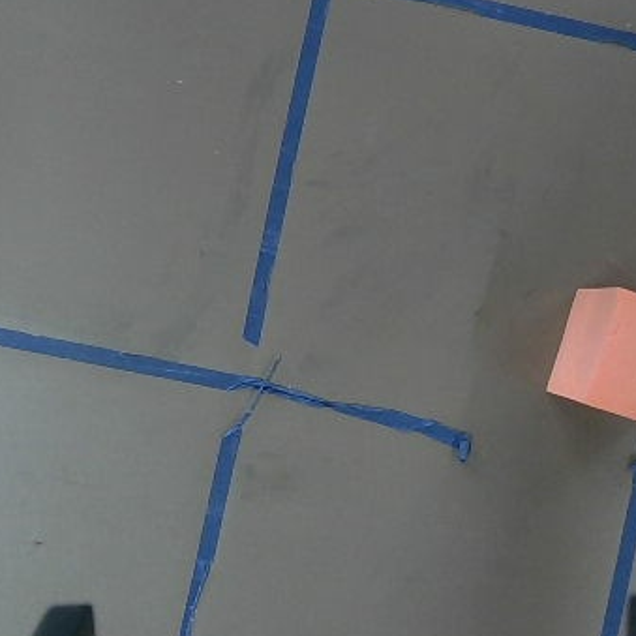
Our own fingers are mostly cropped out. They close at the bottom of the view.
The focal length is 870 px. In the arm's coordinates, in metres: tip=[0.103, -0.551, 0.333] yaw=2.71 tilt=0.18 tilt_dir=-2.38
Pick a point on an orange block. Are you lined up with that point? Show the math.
Orange block: pixel (635, 355)
Going straight down, the gripper lands at: (280, 445)
Gap right in the picture: about 0.177 m
Gap up in the picture: about 0.048 m
Picture right, in the arm's axes = (cos(yaw), sin(yaw)) = (cos(2.71), sin(2.71)) = (-0.908, 0.418)
Picture up, in the arm's axes = (-sin(yaw), cos(yaw)) = (-0.418, -0.908)
Move = gap right * picture right + gap up * picture up = 0.177 * (-0.908, 0.418) + 0.048 * (-0.418, -0.908) = (-0.181, 0.030) m
Goal = tip + move = (0.103, -0.551) + (-0.181, 0.030) = (-0.078, -0.521) m
Length of the move = sqrt((-0.181)^2 + 0.030^2) = 0.183 m
Lined up (within 0.02 m)? 0.183 >= 0.02, so no
